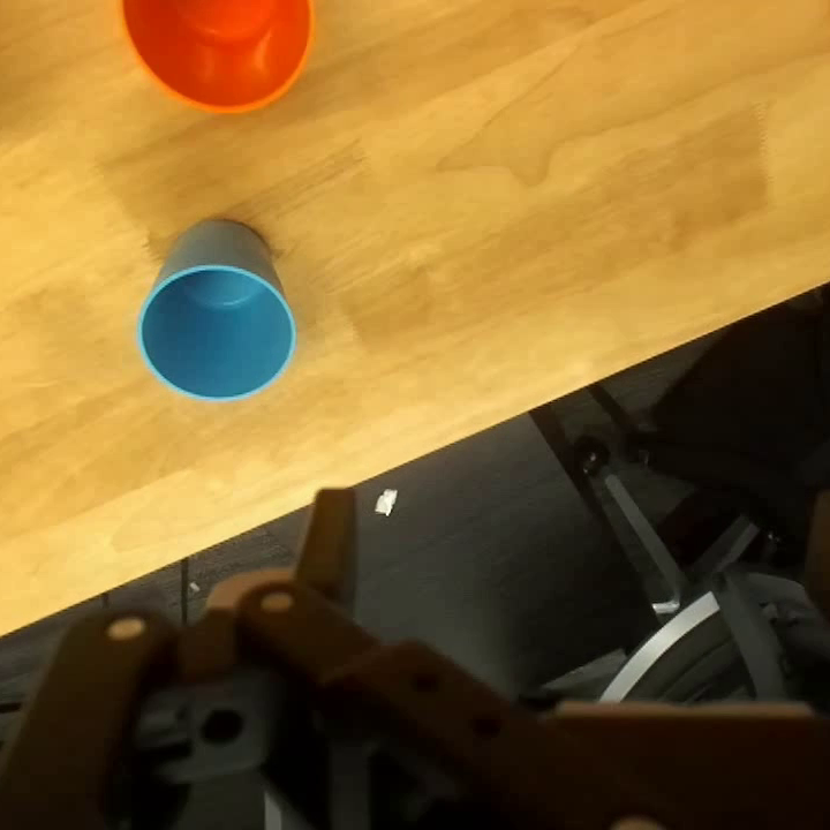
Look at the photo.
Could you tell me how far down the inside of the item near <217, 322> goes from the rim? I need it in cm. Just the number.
8.1
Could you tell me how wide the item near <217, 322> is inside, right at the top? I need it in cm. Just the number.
7.3
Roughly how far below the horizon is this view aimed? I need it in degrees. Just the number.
53
